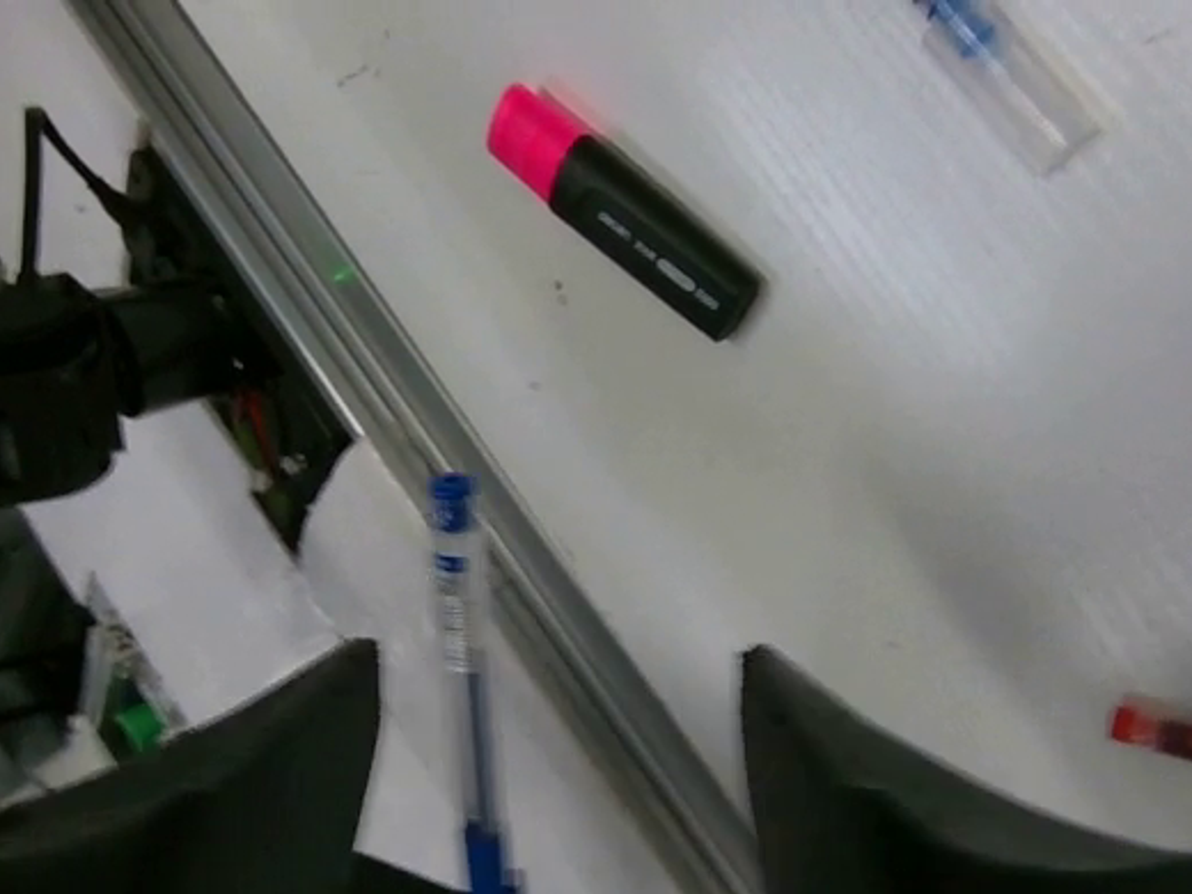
Prompt: Compared to 0.06 m, is the pink-and-black marker wider? True or false?
Response: false

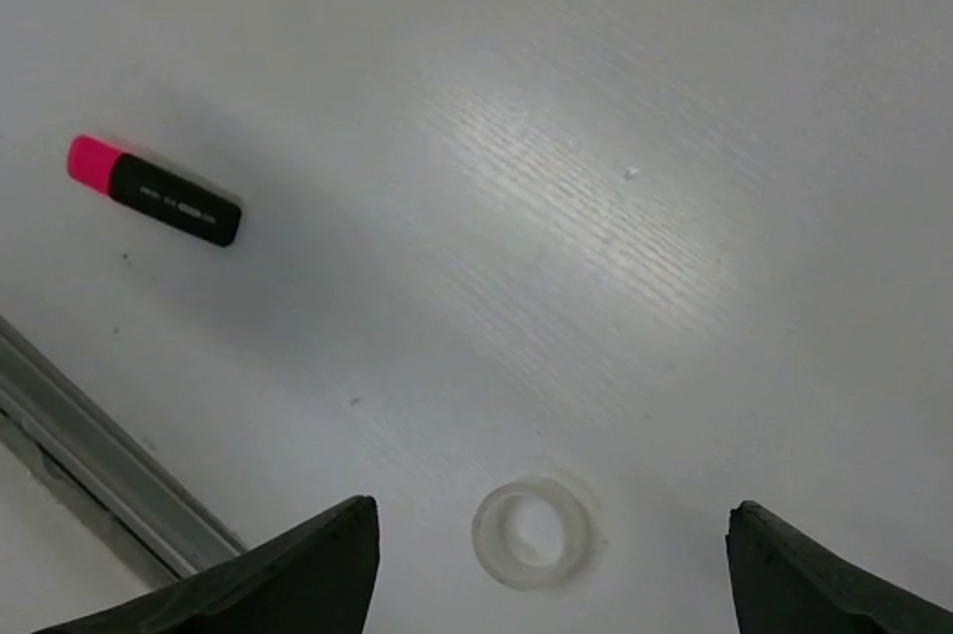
Prompt: Compared to 0.04 m, is the marker wider? True or false?
Response: false

